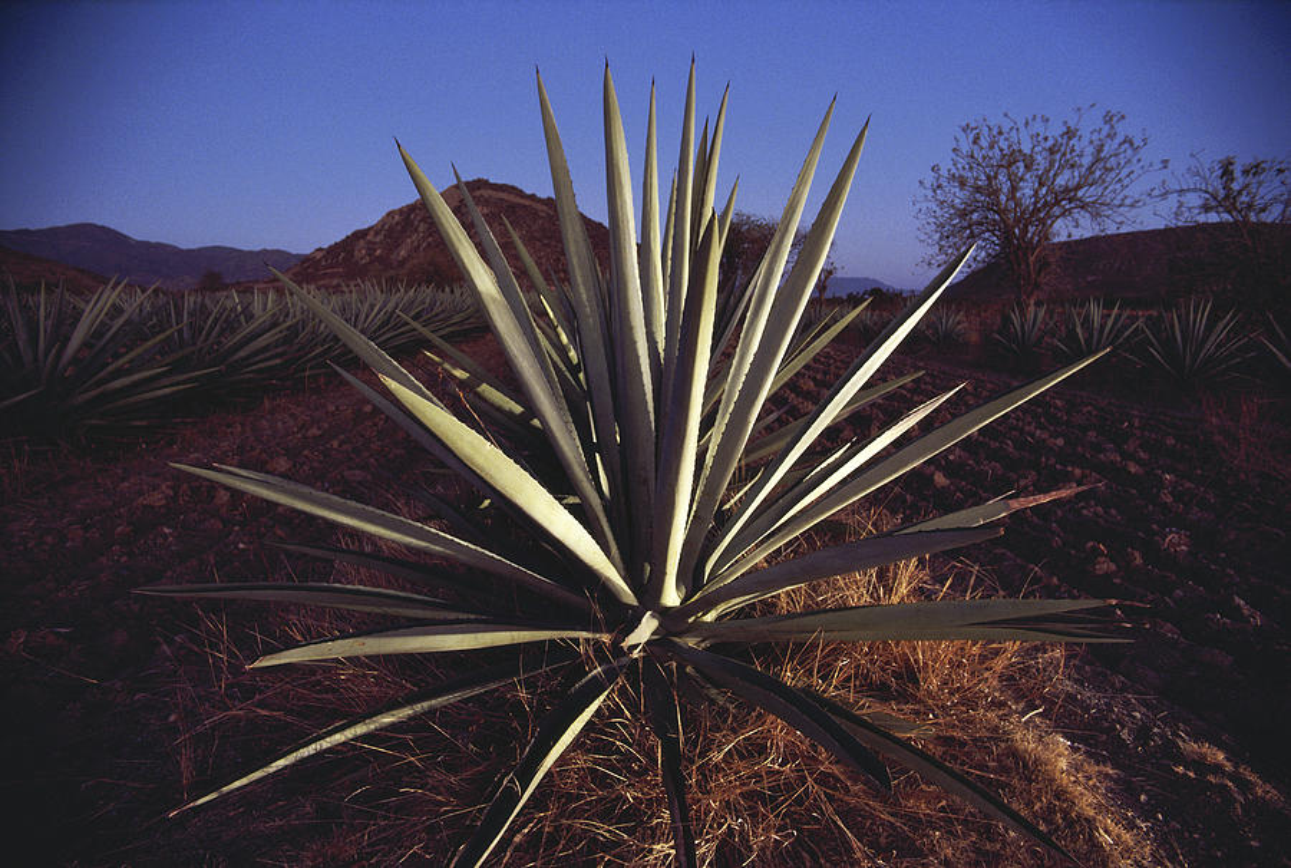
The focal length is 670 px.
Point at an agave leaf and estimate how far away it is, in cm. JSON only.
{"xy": [630, 330], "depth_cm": 122.9}
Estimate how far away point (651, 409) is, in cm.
125.3
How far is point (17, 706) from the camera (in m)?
1.566
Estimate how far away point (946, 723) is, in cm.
137.1
